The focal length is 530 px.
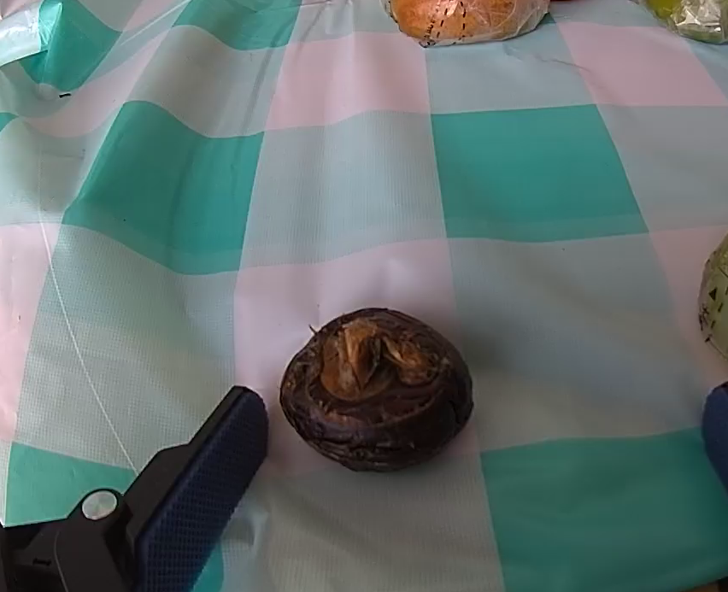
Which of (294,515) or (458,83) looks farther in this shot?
(458,83)

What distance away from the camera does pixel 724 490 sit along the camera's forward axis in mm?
87

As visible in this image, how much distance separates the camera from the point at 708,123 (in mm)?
147

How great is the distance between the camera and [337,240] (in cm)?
14.1

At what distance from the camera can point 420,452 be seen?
98 millimetres

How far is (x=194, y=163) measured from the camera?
164 millimetres

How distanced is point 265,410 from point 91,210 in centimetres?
7.5

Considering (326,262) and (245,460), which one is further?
(326,262)

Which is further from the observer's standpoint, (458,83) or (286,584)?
(458,83)

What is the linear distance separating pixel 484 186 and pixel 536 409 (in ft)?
0.22

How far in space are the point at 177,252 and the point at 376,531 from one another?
9.3 centimetres

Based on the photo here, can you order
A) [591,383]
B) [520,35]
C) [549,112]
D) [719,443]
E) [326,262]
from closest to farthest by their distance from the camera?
[719,443], [591,383], [326,262], [549,112], [520,35]

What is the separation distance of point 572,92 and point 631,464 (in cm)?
12.8

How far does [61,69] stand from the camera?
21.2cm

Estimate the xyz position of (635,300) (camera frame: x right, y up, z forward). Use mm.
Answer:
(66, -2, 117)

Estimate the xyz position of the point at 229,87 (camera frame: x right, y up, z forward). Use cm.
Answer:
(-5.5, 7.8, 18.8)

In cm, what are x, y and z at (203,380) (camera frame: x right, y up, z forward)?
(-4.0, -2.1, 12.3)

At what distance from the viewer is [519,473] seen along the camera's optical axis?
99mm

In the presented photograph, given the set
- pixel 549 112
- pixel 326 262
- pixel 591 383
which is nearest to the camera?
pixel 591 383

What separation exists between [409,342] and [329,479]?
1.35 inches

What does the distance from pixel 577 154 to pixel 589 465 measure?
9.5cm

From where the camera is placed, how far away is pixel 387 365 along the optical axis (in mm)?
99

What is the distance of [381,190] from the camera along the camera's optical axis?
0.485ft
